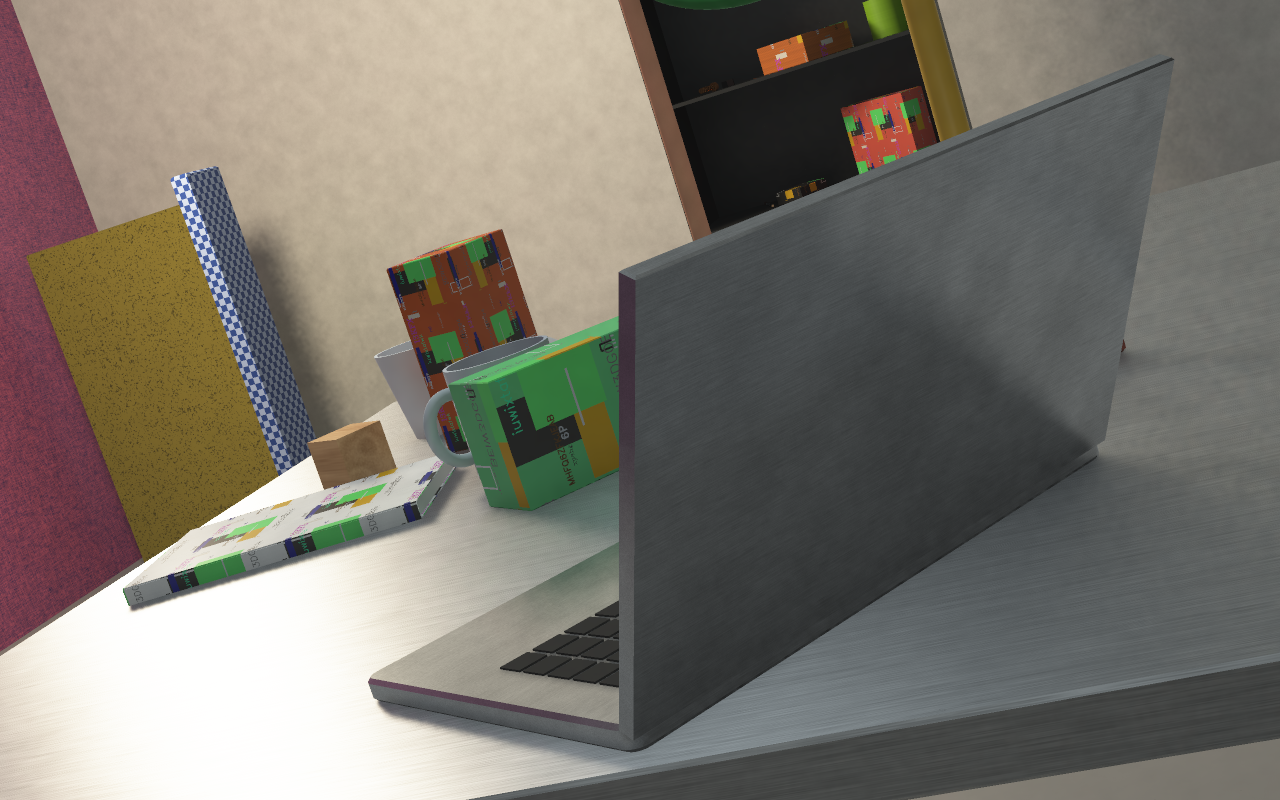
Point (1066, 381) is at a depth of 738 mm.
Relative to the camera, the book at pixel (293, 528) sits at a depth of 1192 mm.
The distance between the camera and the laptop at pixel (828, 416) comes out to 612 mm.
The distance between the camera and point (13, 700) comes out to 1005 mm.
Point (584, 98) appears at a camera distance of 4694 mm.
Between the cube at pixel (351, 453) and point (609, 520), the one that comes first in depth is point (609, 520).
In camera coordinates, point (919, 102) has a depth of 3241 mm.
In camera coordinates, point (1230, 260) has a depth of 1143 mm.
